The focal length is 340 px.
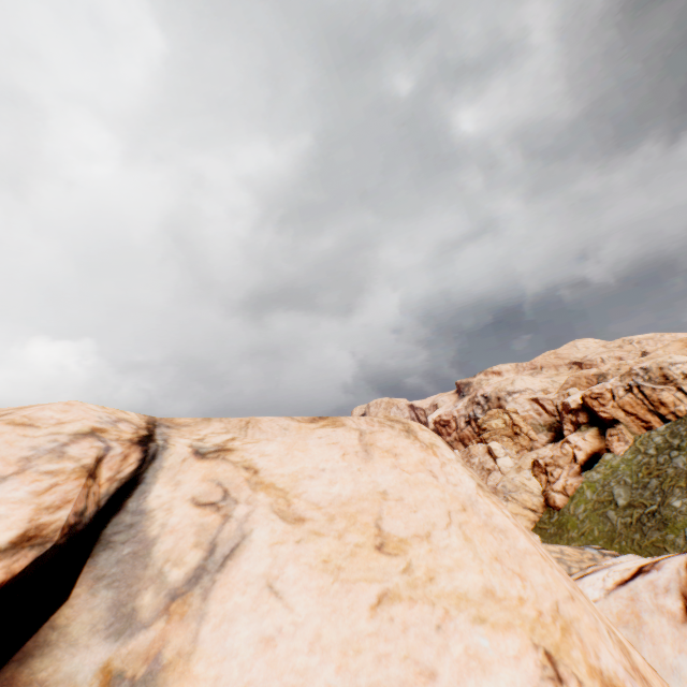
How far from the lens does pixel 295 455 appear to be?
668cm

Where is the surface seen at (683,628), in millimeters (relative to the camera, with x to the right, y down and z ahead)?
(6108, 5124, 6176)

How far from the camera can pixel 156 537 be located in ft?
15.4

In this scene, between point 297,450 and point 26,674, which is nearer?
point 26,674

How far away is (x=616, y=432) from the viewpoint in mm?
35219

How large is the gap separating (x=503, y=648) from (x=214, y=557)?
399 centimetres

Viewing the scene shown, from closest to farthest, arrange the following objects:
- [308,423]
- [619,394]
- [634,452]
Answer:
[308,423], [634,452], [619,394]

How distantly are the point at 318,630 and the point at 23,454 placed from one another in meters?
4.28

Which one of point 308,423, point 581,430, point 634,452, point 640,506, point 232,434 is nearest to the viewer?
point 232,434

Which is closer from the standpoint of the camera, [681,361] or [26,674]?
[26,674]

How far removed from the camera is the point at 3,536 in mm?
3465

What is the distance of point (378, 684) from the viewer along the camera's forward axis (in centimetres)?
386

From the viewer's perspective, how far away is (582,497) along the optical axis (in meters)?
32.2

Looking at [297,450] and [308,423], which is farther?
[308,423]

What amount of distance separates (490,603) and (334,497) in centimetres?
269

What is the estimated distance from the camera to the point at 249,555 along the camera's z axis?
4746 millimetres

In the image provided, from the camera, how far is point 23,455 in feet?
14.2

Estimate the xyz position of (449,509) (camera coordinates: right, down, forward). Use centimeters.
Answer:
(199, 312, 646)

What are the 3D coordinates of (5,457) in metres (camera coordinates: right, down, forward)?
(-4.13, 1.40, 4.20)

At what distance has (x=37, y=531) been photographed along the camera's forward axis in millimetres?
3613

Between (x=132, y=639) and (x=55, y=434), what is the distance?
2.79m

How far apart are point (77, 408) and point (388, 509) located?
5.29m

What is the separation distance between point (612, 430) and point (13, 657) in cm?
4534
